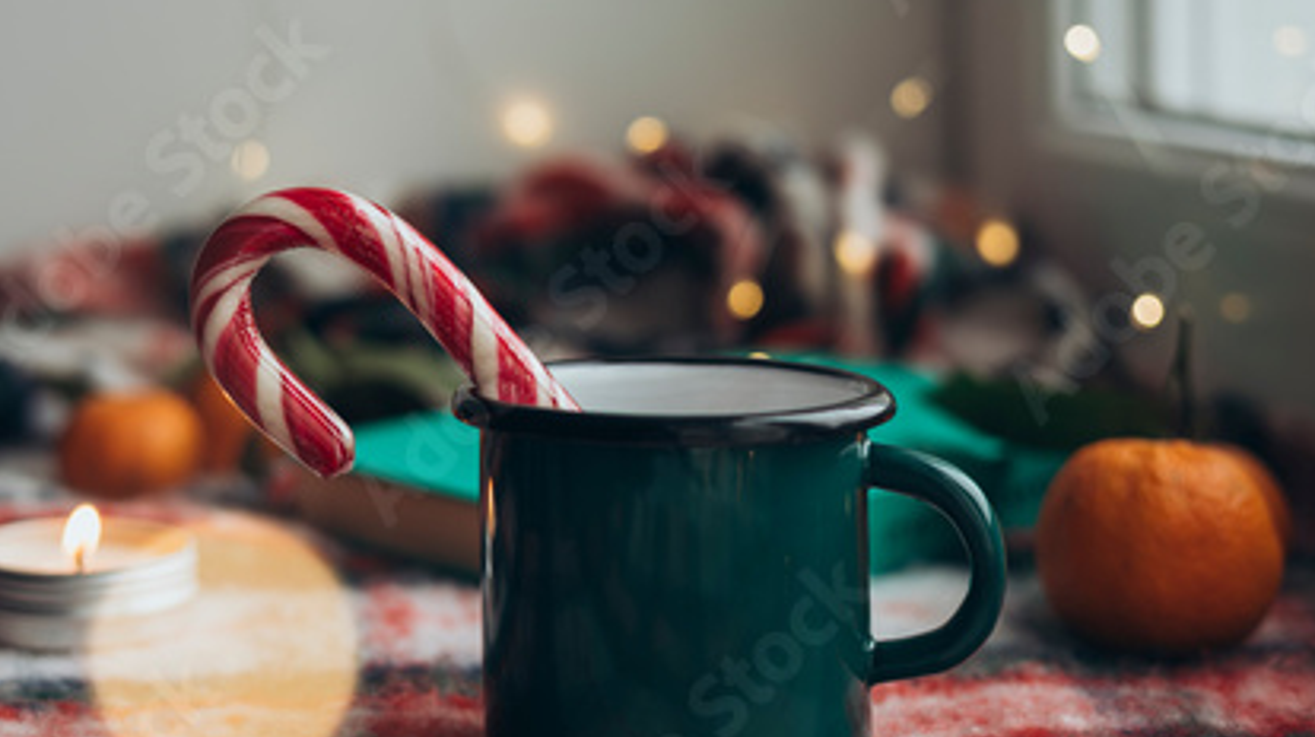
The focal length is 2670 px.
range to the orange clementine at pixel <1157, 547> (inches): 25
width of the orange clementine at pixel <1157, 547> (inches): 2
width (the red and white striped candy cane at pixel <382, 265>) (inches): 2
straight-line distance the green enamel mug at pixel <703, 576> to the red and white striped candy cane at pixel <382, 265> (inches): 4
depth reading for the green enamel mug (inches): 21
